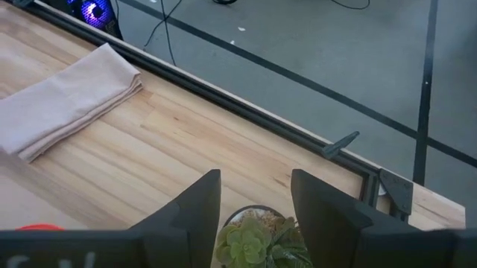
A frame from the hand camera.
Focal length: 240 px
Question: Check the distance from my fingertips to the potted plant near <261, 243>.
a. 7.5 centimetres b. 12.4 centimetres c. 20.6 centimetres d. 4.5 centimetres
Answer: c.

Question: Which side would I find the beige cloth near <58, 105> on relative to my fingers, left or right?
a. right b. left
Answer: b.

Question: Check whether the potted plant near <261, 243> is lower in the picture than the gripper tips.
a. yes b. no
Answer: a.

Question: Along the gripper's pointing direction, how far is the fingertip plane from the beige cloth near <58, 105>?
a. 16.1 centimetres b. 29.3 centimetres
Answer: b.

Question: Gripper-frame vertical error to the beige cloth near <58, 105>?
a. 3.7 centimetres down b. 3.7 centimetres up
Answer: a.

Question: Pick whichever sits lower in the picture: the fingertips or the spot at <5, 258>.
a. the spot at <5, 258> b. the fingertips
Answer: a.

